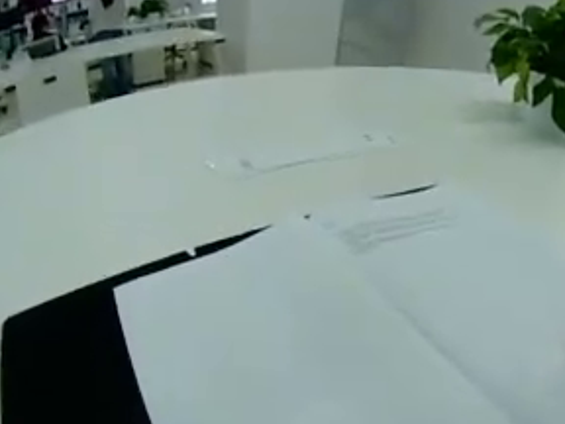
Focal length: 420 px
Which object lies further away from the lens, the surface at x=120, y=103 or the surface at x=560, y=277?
the surface at x=120, y=103
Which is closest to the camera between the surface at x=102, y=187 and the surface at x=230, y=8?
the surface at x=102, y=187
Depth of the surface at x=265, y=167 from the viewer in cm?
roughly 51.6 centimetres
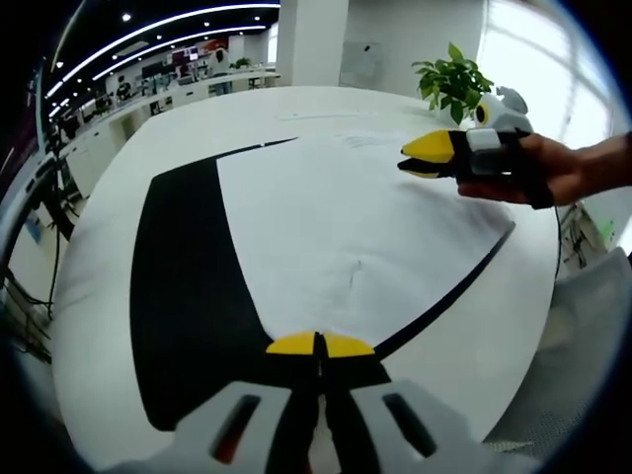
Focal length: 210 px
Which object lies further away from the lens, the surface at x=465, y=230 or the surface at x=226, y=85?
the surface at x=226, y=85
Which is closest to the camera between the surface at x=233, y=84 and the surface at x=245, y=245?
the surface at x=245, y=245
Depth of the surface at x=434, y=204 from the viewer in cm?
roughly 21.2 centimetres
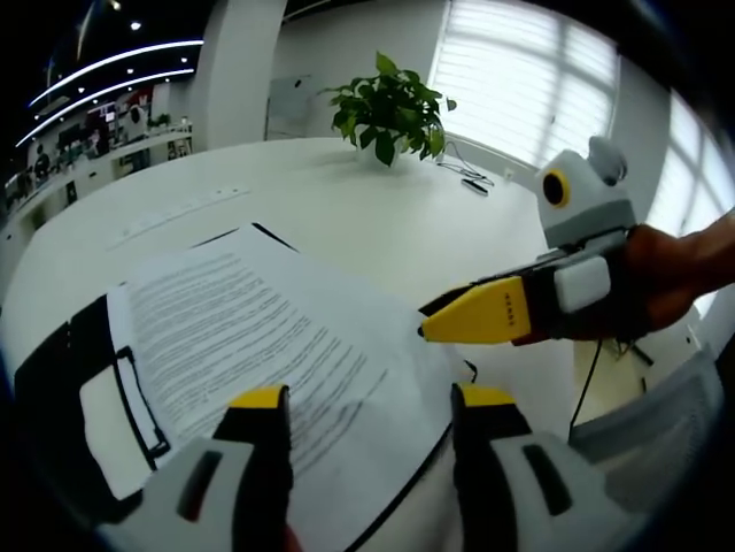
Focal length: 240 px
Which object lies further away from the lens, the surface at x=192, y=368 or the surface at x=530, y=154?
the surface at x=530, y=154
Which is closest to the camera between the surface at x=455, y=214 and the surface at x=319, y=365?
the surface at x=319, y=365
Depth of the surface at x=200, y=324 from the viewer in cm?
roughly 15.5 centimetres
